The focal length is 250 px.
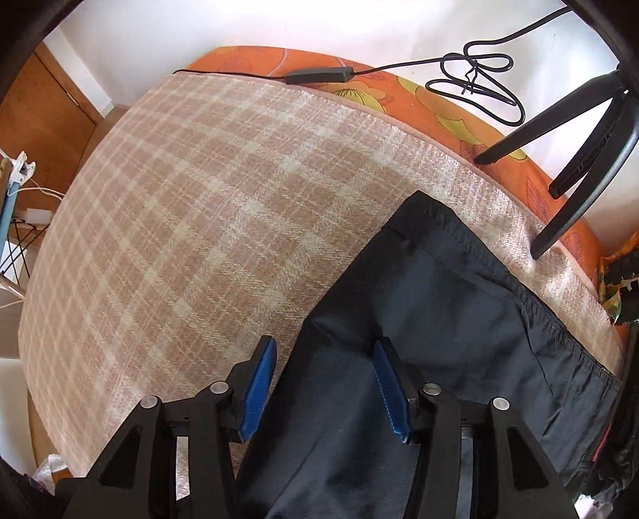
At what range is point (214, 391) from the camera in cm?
7.0

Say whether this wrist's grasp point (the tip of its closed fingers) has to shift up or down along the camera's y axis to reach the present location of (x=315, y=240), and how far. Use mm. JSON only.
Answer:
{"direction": "up", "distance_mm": 58}

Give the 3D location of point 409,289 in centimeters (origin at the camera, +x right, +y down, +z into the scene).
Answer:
(4.4, 0.6, 12.0)

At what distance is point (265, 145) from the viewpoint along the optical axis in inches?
6.46

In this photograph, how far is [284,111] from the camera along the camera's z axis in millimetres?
172

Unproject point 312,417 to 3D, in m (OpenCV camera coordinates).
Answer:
(-0.005, 0.070, 0.109)

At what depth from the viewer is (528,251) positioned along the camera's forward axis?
0.141 m

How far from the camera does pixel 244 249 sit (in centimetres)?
14.8

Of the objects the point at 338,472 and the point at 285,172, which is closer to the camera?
the point at 338,472

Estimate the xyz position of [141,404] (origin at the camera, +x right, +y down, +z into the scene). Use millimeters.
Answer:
(-61, 43, 59)

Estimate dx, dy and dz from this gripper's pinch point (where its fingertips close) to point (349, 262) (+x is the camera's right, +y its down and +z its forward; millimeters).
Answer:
(14, -45, 14)

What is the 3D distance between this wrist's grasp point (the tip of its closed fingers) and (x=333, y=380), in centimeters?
2.1

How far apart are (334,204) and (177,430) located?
144mm

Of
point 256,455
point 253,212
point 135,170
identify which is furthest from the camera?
point 135,170

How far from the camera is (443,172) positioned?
0.505 ft

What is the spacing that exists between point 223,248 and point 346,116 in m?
0.137

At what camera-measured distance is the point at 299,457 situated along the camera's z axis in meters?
0.104

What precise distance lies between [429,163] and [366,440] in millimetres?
184

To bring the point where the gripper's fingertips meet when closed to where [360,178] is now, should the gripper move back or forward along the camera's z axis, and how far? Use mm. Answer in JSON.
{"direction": "forward", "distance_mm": 25}

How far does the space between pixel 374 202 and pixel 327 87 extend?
5.51 inches

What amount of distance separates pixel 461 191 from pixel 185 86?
32.4 centimetres

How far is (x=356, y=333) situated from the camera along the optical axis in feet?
0.384

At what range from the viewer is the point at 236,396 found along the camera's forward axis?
7.1 cm

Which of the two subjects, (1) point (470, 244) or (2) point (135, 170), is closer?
(1) point (470, 244)

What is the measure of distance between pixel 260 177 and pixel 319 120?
0.222 feet

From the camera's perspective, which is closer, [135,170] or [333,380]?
[333,380]

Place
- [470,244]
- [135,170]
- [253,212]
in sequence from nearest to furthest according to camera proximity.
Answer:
1. [470,244]
2. [253,212]
3. [135,170]
